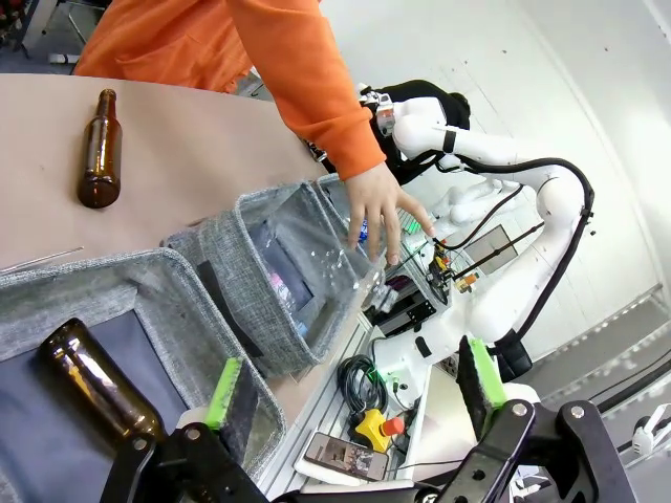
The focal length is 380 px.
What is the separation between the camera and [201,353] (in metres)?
0.372

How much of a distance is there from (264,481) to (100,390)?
0.388 meters

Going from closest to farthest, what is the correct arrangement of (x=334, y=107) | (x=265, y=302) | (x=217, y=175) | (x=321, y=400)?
(x=265, y=302) → (x=334, y=107) → (x=217, y=175) → (x=321, y=400)

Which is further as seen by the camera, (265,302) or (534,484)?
(534,484)

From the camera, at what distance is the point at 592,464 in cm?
6.6

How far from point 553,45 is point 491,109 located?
827 mm

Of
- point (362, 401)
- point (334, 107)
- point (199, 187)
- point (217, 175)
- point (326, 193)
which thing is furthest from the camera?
point (326, 193)

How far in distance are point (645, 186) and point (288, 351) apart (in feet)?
10.819

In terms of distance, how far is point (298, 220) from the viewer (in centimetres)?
66.9

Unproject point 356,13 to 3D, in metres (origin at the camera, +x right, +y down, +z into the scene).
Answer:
(0.188, -2.183, 2.910)

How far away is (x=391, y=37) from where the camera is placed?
297.2cm

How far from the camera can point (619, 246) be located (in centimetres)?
271.8

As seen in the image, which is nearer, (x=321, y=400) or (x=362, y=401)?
(x=321, y=400)

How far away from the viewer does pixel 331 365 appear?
86.5 centimetres

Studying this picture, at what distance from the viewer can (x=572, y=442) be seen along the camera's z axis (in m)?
0.078

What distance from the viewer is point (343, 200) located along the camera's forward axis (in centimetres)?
102.2

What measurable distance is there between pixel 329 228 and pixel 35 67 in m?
1.921

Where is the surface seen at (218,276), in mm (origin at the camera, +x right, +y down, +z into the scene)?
(-131, 21, 412)

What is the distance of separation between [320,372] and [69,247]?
1.327ft

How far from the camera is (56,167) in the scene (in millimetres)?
348

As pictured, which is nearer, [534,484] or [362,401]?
[362,401]

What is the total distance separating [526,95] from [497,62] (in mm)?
380

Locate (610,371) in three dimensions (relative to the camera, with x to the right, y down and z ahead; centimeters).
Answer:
(225.2, 93.4, 244.3)
